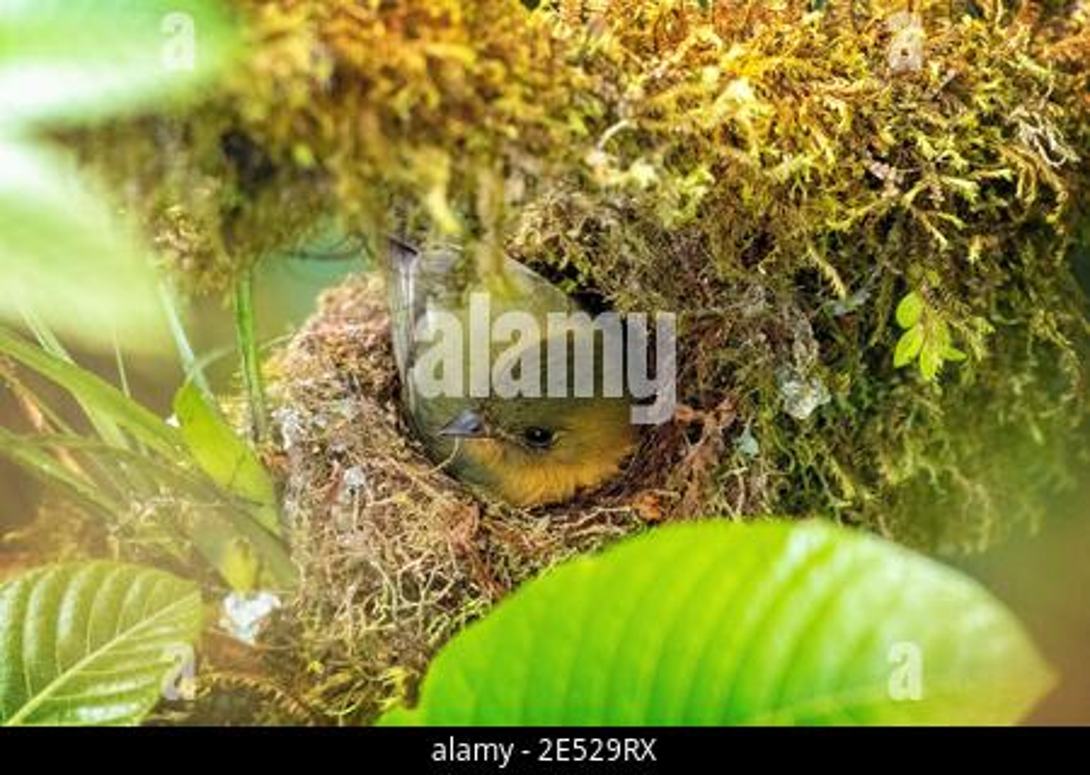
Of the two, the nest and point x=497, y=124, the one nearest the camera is point x=497, y=124.
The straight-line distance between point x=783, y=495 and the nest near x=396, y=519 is 2.3 inches.
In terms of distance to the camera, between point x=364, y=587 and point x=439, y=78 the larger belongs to point x=364, y=587.
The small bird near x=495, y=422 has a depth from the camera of 12.8 inches.
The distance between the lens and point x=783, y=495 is 11.9 inches.
